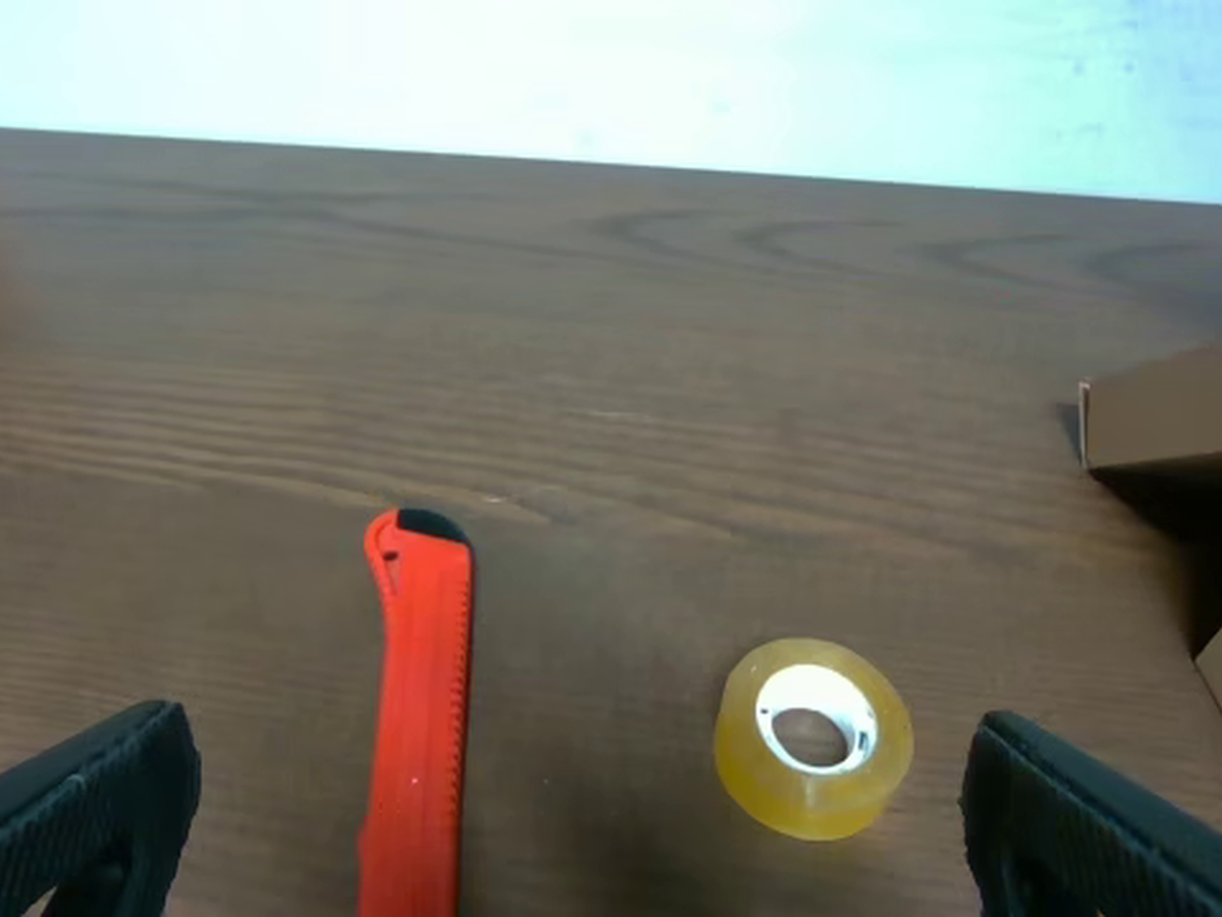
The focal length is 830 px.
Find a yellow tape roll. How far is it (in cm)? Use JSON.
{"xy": [808, 801], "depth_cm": 22.2}
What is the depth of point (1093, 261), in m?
0.483
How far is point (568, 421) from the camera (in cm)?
36.2
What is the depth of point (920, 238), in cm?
50.0
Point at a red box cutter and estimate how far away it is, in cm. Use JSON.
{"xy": [418, 548], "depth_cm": 28.3}
